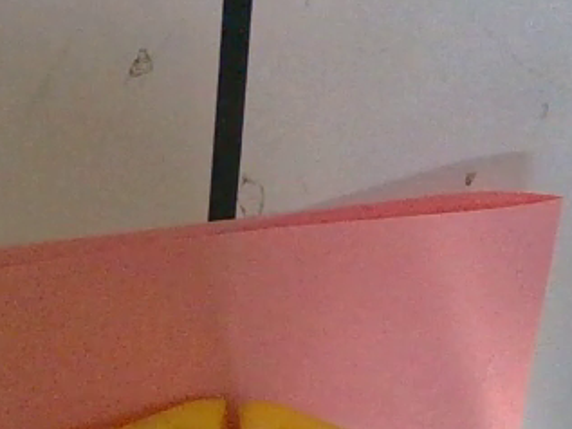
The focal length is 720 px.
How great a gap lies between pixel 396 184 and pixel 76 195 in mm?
47

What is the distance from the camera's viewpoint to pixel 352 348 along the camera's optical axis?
102 millimetres

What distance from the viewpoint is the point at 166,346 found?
8.5 centimetres

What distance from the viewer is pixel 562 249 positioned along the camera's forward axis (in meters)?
0.131

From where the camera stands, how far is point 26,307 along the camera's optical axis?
0.073 meters

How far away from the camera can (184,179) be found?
0.269ft

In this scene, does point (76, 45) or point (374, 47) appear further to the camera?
point (374, 47)

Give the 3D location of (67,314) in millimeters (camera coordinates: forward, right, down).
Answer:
(76, -24, 11)

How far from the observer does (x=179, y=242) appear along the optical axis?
0.082 m

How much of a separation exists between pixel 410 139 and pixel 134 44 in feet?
0.145

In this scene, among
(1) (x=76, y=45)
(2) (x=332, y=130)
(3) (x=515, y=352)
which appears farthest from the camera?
(3) (x=515, y=352)

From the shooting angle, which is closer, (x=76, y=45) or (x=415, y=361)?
(x=76, y=45)

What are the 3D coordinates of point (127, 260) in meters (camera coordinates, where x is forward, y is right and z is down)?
(0.078, -0.018, 0.005)

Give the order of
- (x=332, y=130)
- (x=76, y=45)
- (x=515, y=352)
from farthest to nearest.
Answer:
(x=515, y=352) → (x=332, y=130) → (x=76, y=45)

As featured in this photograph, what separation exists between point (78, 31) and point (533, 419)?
11.2cm

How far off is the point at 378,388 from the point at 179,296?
39 mm

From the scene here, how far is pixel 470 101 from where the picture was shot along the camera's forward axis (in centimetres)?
10.8

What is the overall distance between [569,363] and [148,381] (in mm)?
91

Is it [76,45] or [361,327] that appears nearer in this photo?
[76,45]

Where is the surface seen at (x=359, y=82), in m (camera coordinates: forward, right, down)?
(0.094, 0.010, -0.017)

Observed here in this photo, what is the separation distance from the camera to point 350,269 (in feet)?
0.322

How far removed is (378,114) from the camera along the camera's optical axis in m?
0.097
